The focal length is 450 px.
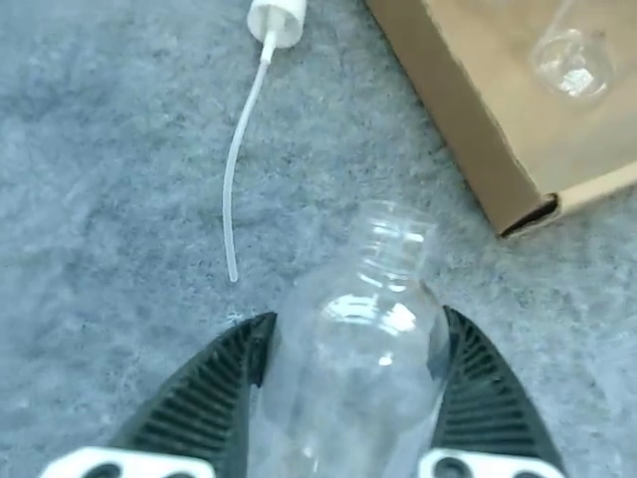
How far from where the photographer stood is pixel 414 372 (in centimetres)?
12.0

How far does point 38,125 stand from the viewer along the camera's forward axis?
0.182 metres

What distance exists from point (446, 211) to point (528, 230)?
0.031m

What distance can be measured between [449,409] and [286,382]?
0.155 ft

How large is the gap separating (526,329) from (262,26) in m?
0.160

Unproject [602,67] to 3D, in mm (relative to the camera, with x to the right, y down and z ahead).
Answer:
(124, -79, 205)

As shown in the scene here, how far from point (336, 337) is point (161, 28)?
16.2 cm

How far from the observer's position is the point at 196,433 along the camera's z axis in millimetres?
82

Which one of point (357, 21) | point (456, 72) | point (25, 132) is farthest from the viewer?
point (357, 21)

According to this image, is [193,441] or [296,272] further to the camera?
[296,272]

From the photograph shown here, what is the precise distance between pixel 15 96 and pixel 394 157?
6.26 inches

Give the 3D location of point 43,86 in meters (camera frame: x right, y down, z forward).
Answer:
(-0.119, -0.064, 0.187)

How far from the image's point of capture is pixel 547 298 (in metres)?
0.171

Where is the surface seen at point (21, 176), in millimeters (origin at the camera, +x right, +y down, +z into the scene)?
(-120, -25, 176)

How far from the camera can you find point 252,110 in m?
0.189

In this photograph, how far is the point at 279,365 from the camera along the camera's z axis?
122 millimetres

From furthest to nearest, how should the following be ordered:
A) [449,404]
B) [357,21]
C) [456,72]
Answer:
1. [357,21]
2. [456,72]
3. [449,404]

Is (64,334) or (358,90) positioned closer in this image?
(64,334)

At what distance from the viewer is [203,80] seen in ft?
0.631

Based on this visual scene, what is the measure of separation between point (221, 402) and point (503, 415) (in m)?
0.056

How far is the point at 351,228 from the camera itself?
17.6 centimetres

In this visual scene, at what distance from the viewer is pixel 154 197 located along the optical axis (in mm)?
176
